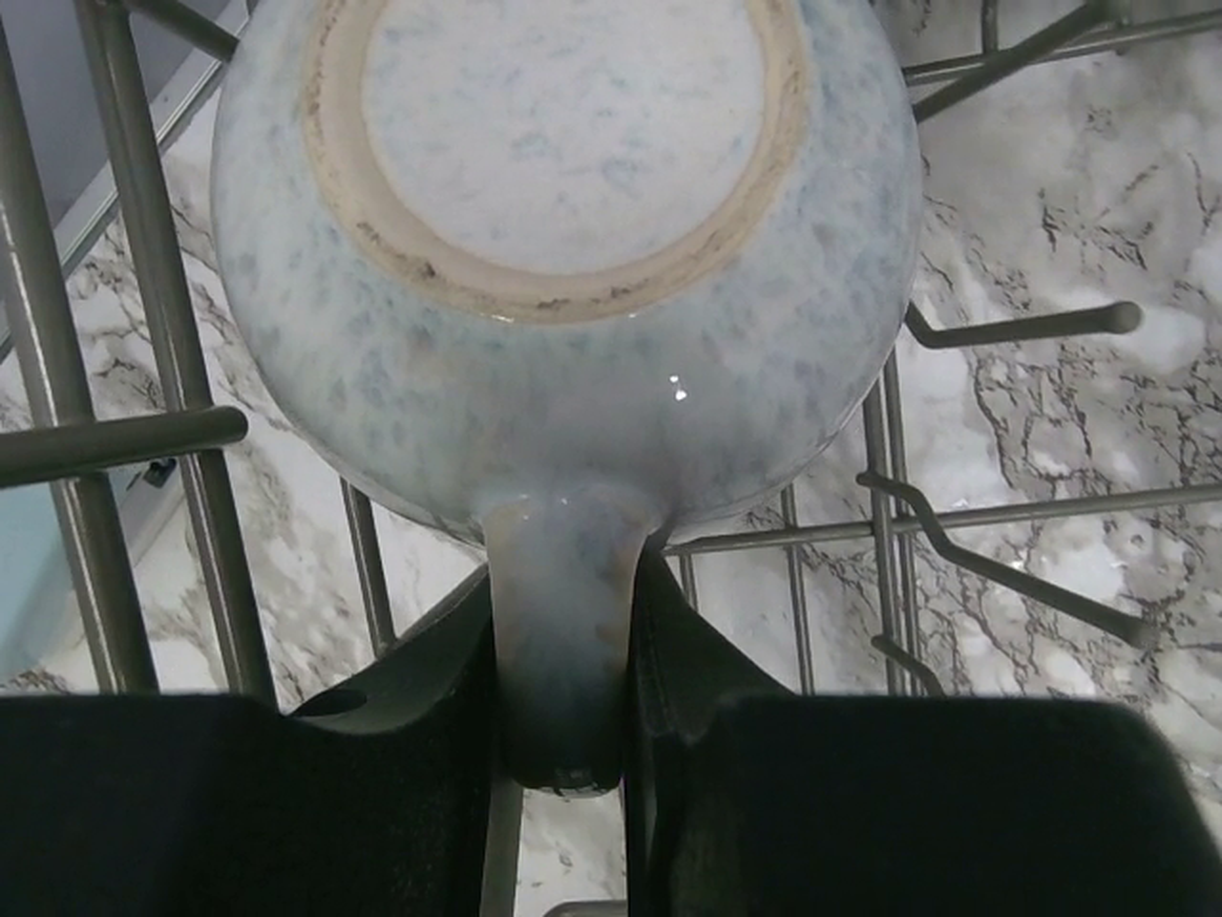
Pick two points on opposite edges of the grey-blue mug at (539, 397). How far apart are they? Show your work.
Actual size ≈ 8.5 cm
Edge pixels: (273, 397), (862, 397)
Size in pixels = 862 − 273 = 589 px
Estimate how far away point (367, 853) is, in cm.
5.6
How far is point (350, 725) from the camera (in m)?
0.06
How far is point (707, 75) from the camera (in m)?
0.10
